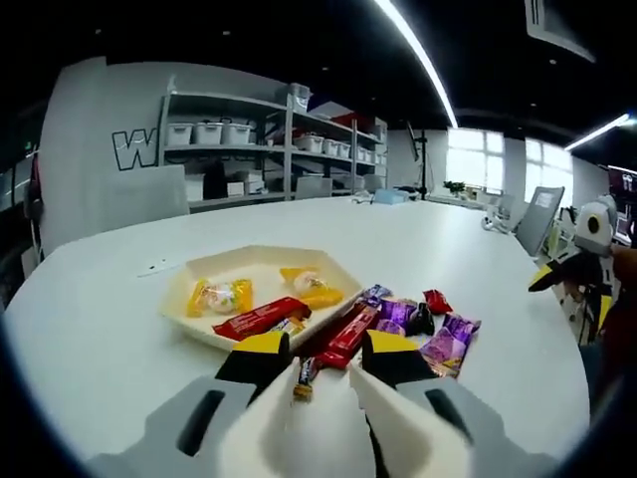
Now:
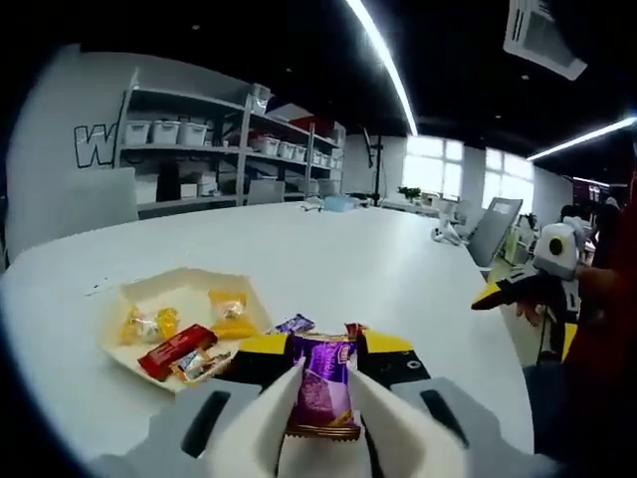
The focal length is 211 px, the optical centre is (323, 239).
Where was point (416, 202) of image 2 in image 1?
[461, 196]
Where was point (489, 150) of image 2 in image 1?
[528, 141]
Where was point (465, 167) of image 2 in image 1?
[506, 160]
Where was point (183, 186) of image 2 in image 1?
[230, 185]
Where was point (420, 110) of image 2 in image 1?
[458, 101]
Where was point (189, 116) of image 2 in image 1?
[231, 117]
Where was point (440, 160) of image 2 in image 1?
[482, 153]
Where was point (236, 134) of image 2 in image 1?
[280, 133]
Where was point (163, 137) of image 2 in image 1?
[207, 138]
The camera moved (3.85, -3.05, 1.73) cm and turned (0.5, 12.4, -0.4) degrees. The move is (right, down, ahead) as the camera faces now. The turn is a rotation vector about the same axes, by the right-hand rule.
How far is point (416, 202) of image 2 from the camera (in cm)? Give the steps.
In image 1: (461, 196)
Lens distortion: too large to triangulate
Estimated depth ≈ 309.7 cm
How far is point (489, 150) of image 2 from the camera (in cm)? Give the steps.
In image 1: (528, 141)
Lens distortion: too large to triangulate
Estimated depth ≈ 382.5 cm
